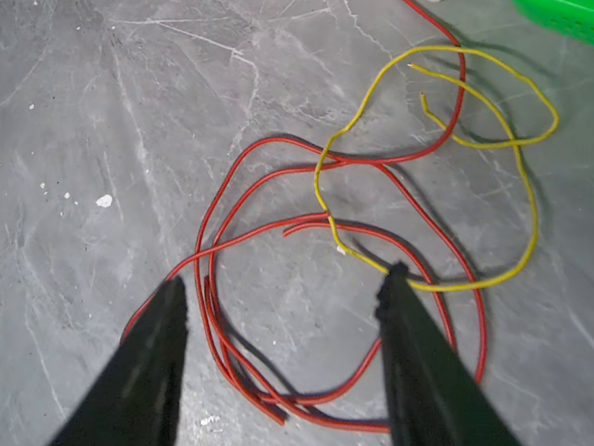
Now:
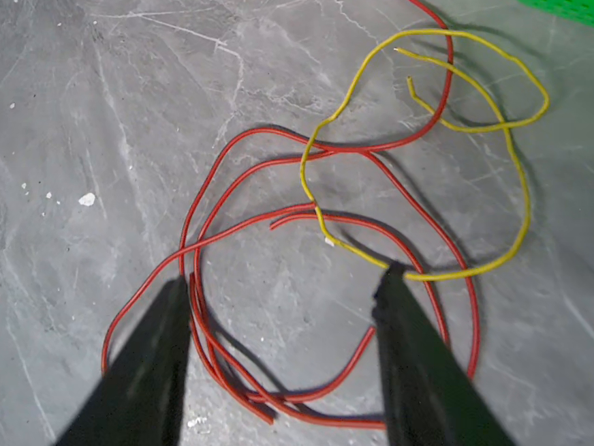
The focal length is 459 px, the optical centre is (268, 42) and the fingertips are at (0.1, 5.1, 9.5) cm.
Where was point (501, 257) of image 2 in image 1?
[509, 271]
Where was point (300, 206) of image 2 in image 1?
[313, 215]
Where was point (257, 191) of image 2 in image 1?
[271, 198]
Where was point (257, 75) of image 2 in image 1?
[272, 85]
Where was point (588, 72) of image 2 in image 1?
out of view
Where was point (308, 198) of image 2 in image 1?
[322, 207]
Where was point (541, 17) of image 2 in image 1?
[552, 37]
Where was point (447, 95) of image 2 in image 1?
[458, 112]
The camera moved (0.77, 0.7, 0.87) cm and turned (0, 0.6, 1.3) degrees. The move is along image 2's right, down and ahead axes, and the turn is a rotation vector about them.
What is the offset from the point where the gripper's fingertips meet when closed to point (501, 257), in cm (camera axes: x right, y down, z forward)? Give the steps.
Match in image 1: (509, 271)
Lens distortion: small
Corrected for the turn = (509, 271) rotated by (0, -0.6, -1.3) degrees = (508, 264)
Parallax in x = 508 - 501 = 7 px, too small to triangulate
Depth by eye: about 22.9 cm
Right of the camera: about 11.5 cm
Down from the camera: about 10.1 cm
From the fingertips = (right, down, depth) - fingertips = (11.5, 10.1, 22.9) - (0.1, 5.1, 9.5) = (11.4, 5.0, 13.4) cm
Would the fingertips close on that exact spot? no
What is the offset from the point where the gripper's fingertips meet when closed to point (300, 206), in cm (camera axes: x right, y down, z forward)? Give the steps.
Match in image 1: (313, 215)
Lens distortion: small
Corrected for the turn = (313, 215) rotated by (0, -0.6, -1.3) degrees = (312, 214)
Parallax in x = 312 - 300 = 12 px
Pixels from centre = 312 - 268 = 44 px
Depth = (focal length * move right - pixels from centre * move ahead) / parallax = (459 * 0.77 - 44 * 0.87) / 12 = (353.43 - 38.28) / 12 = 315.15 / 12 = 26.3 cm
Right of the camera: about 1.8 cm
Down from the camera: about 8.8 cm
From the fingertips = (right, down, depth) - fingertips = (1.8, 8.8, 26.3) - (0.1, 5.1, 9.5) = (1.7, 3.7, 16.8) cm
Would the fingertips close on that exact spot? no
